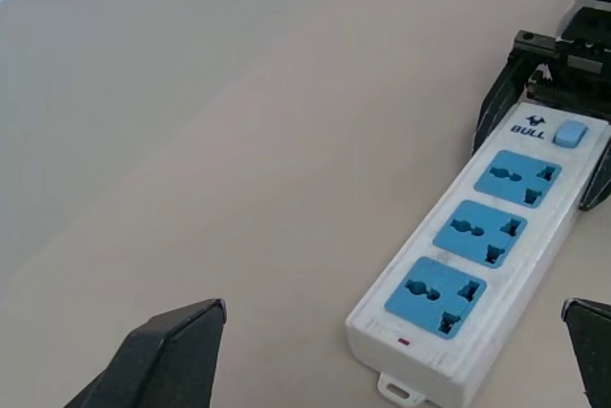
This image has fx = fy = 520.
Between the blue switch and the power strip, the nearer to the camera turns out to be the power strip.
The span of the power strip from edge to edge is 0.061 metres.
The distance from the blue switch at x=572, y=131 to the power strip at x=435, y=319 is 0.131 metres.
